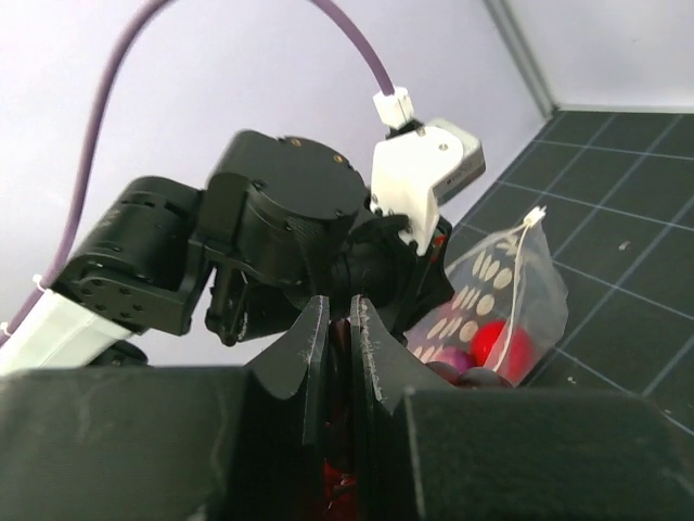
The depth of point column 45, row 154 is 23.0in.
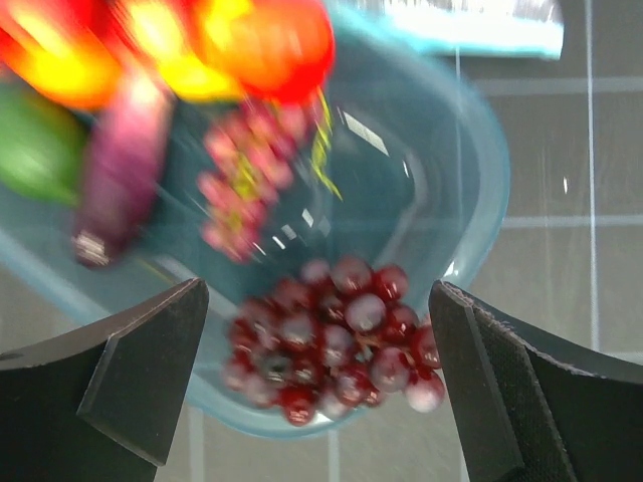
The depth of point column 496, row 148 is 9.2in.
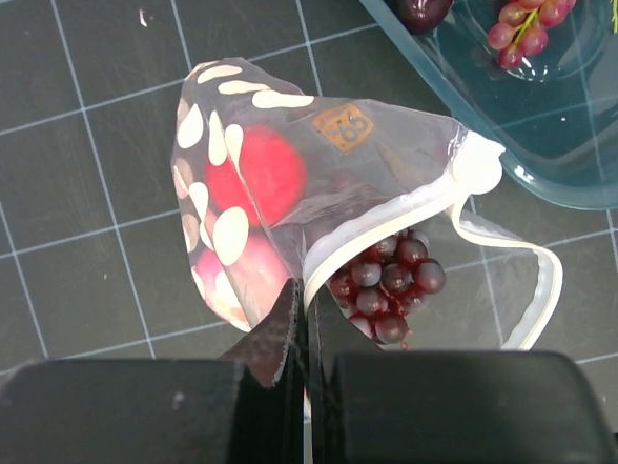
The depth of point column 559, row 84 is 13.2in.
